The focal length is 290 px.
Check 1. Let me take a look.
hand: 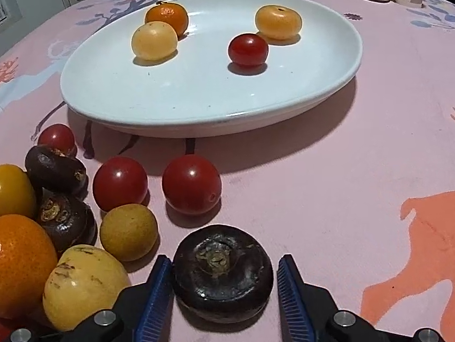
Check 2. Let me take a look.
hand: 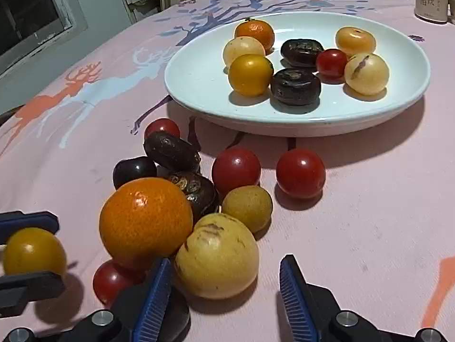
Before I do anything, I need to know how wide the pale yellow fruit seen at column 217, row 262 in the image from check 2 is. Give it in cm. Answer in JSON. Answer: {"value_cm": 3.7}
